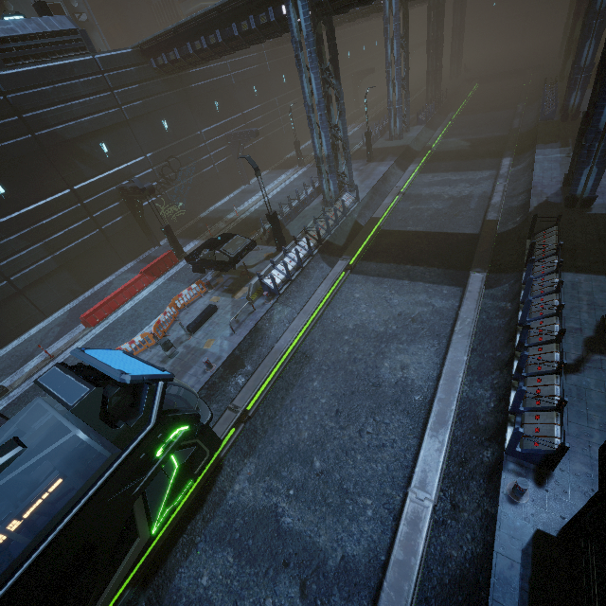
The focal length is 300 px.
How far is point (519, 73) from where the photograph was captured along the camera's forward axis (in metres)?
43.9

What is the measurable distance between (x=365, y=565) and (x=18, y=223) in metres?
23.4

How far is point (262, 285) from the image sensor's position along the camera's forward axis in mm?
15570

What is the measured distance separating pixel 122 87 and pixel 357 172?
18.5 m

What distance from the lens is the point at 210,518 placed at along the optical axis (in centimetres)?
934

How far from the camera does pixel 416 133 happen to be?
31.2 meters

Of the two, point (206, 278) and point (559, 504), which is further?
point (206, 278)

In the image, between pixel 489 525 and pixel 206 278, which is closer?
pixel 489 525

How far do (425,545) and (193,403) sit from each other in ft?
23.7

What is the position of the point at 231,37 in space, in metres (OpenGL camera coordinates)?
(-4.29, 15.94, -18.19)

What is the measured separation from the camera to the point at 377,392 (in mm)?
11250

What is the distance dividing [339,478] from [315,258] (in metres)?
11.6

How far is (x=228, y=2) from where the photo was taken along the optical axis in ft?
56.2

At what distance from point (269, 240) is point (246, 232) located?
3.20 m

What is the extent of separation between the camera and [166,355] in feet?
45.9

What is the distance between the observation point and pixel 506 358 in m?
10.3

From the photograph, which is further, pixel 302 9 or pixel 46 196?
pixel 46 196

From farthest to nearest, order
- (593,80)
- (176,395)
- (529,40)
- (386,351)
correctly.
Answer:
(529,40) → (593,80) → (386,351) → (176,395)

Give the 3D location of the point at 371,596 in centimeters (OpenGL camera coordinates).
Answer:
(164, -700, -723)

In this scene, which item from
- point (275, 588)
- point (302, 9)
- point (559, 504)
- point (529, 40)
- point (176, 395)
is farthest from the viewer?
point (529, 40)

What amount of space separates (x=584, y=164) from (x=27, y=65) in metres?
29.4

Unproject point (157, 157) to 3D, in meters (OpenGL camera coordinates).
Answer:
(-11.35, 11.35, -23.66)

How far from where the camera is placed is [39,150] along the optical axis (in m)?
17.8
